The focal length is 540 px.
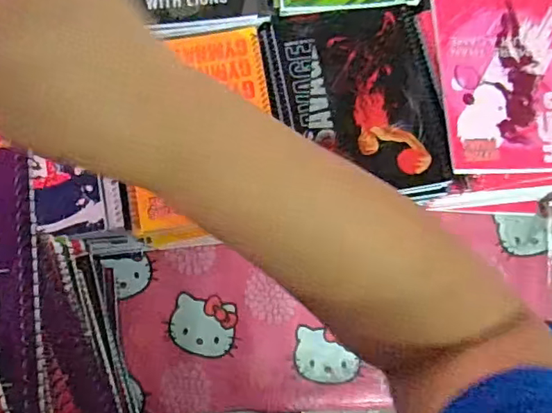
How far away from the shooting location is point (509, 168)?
0.576 m

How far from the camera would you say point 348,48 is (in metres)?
0.582

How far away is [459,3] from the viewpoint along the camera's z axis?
597mm

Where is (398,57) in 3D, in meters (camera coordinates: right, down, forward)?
(0.124, -0.154, 0.586)

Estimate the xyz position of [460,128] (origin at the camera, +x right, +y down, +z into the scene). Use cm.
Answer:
(18.2, -7.8, 57.1)

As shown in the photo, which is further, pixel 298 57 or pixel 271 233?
pixel 298 57

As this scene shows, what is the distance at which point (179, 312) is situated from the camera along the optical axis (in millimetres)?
650

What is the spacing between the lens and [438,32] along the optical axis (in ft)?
1.935

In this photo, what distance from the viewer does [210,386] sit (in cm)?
64.0

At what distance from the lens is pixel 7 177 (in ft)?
0.902

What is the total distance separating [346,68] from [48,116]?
423 millimetres

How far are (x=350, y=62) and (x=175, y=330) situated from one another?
1.202 feet

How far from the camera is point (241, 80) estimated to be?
1.851ft

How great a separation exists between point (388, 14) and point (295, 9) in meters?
0.099

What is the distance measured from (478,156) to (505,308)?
30.3cm

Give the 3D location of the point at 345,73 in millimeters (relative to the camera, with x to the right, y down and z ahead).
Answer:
(69, -137, 576)

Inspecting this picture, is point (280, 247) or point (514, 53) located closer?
point (280, 247)

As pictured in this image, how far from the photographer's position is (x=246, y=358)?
0.651 meters

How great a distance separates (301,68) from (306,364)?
13.54 inches

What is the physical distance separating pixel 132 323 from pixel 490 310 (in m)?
0.456

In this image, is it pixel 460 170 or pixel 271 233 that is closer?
pixel 271 233
